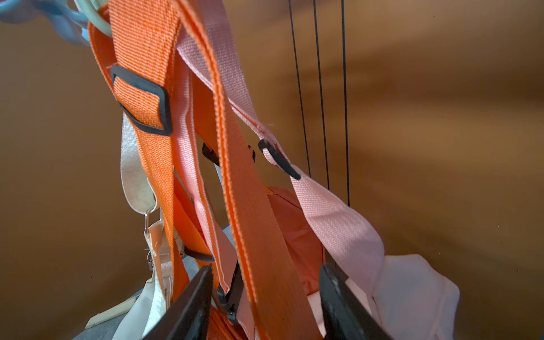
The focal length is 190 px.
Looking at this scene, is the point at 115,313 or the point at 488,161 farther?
the point at 115,313

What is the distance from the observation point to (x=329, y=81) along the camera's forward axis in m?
0.250

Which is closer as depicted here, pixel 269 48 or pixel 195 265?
pixel 195 265

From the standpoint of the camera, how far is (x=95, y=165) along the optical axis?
0.427 meters

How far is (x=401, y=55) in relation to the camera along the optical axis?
0.185 meters

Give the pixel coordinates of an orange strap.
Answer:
(253, 205)

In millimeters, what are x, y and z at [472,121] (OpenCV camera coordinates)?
(181, -37, 167)

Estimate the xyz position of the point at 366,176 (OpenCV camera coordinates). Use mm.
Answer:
(140, 13, 265)

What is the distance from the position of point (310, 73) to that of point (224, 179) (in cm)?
24.4

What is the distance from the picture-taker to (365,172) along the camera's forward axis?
0.265 metres

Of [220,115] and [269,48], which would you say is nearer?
[220,115]

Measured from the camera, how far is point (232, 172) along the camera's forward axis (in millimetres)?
75

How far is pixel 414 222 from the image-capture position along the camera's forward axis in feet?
0.795

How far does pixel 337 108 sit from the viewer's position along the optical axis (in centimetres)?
25.7

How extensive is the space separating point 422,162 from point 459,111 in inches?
2.21

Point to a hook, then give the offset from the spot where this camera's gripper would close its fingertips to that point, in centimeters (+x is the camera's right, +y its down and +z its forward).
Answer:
(88, 11), offset (-10.0, -13.1, 1.1)

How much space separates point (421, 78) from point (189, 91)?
20.8cm

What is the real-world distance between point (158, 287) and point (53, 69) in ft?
1.455

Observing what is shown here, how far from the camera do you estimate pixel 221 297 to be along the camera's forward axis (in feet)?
0.647
